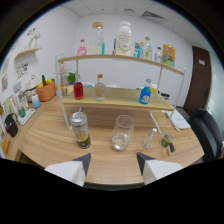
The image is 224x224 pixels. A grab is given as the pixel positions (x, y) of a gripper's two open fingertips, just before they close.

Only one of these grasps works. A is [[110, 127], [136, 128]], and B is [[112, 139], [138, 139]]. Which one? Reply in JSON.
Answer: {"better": "A", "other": "misses"}

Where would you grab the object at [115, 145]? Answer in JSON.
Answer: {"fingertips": [[111, 125], [136, 130]]}

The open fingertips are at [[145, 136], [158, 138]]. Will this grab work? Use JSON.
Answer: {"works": true}

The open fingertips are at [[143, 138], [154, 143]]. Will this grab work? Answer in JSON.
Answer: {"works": false, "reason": "misses"}

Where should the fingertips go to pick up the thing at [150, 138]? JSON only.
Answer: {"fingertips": [[146, 132], [156, 139]]}

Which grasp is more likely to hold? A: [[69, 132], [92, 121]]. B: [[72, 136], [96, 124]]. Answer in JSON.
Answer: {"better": "A", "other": "slips"}

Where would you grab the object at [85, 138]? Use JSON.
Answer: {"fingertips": [[68, 126], [90, 121]]}

